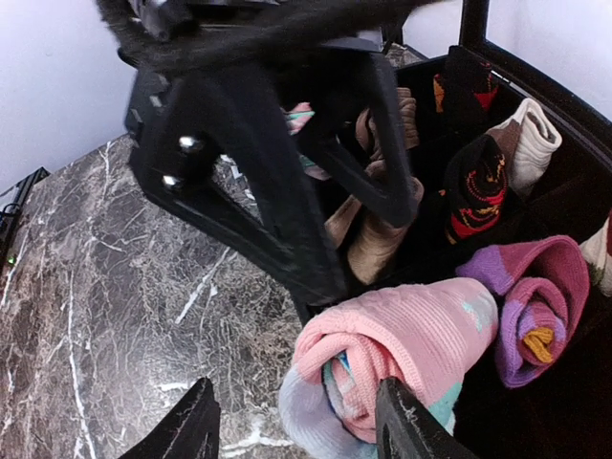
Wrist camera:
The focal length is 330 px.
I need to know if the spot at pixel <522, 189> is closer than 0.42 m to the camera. yes
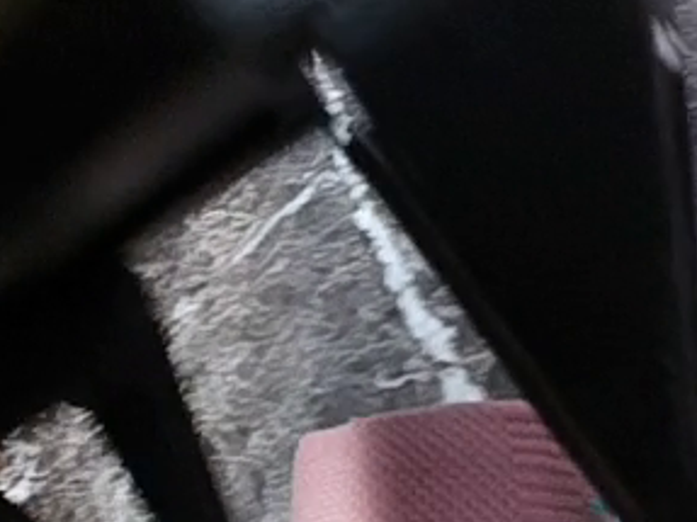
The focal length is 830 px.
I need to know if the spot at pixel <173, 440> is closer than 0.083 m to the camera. no
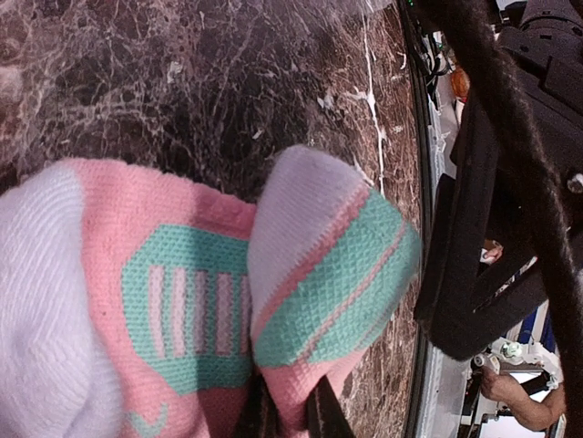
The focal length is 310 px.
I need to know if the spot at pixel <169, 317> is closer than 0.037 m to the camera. no
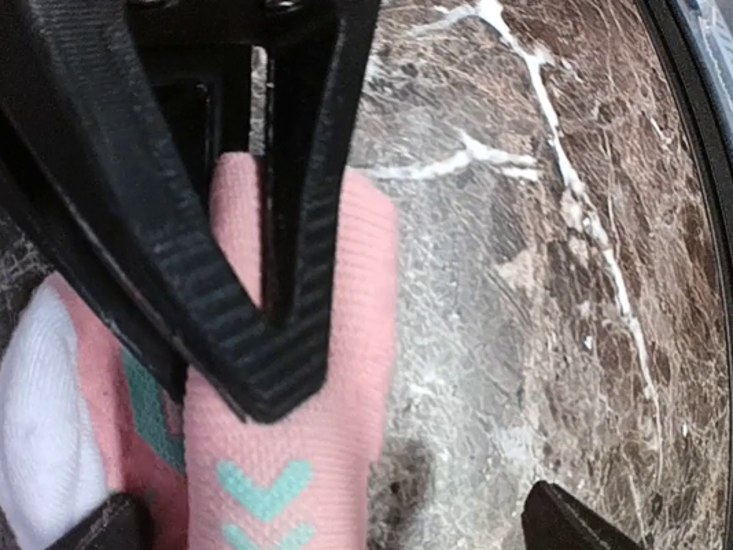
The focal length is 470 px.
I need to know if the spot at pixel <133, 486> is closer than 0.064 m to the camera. no
